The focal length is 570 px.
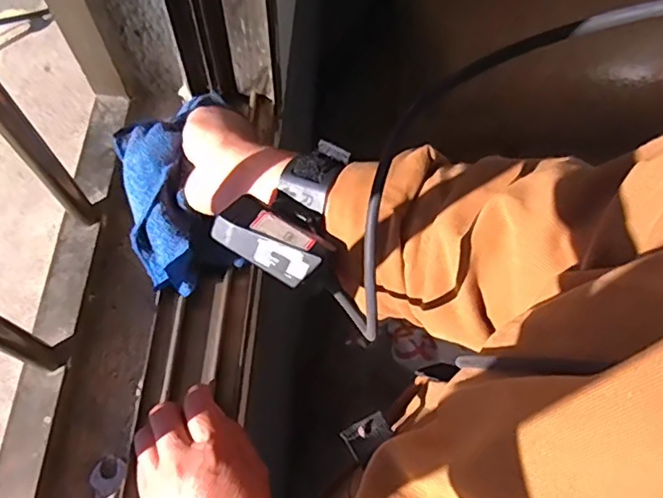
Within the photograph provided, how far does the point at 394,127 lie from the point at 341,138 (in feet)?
0.480

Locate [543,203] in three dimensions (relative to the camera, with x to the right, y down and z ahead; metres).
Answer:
(0.100, -0.022, 0.270)

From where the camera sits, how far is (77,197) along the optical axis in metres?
0.452

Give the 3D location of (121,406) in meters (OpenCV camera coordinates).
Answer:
(-0.168, 0.126, 0.460)

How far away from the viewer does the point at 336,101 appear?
1.509m

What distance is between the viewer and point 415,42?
143.6 centimetres

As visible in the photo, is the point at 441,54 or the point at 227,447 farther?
the point at 441,54

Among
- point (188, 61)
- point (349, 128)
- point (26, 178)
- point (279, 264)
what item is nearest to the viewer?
point (279, 264)

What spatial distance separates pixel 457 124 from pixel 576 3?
377mm

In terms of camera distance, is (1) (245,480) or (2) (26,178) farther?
(2) (26,178)

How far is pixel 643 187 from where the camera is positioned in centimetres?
22.9

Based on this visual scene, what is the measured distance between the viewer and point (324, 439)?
1136mm

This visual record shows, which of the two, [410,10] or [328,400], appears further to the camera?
[410,10]

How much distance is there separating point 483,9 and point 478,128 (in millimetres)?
281

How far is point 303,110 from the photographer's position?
1.488 meters

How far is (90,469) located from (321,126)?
1.210 metres

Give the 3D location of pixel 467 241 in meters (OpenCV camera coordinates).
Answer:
(0.069, -0.004, 0.293)

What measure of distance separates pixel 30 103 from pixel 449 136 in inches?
53.73

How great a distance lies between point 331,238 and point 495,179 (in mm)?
99

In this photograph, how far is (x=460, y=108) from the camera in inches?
55.29

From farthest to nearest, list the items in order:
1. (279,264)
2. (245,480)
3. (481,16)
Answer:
1. (481,16)
2. (245,480)
3. (279,264)

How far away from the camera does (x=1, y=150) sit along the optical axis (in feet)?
5.813

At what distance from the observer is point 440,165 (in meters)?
0.337
